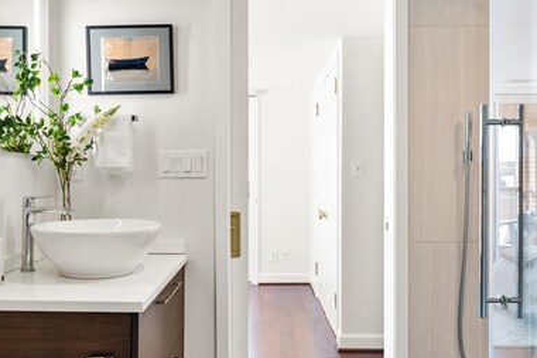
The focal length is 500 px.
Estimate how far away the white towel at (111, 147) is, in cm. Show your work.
Edge pixels: (118, 113), (117, 173)
Actual size ~ 25.0 cm
Size in the image = sqrt((118 - 117)**2 + (173 - 113)**2) = 60 px
Depth = focal length * actual size / size in the image = 500 * 25.0 / 60 = 208.3 cm
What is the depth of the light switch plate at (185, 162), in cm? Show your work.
Edge pixels: (157, 164), (207, 164)
Actual size ~ 21.9 cm
Size in the image = 207 - 157 = 50 px
Depth = focal length * actual size / size in the image = 500 * 21.9 / 50 = 219.0 cm
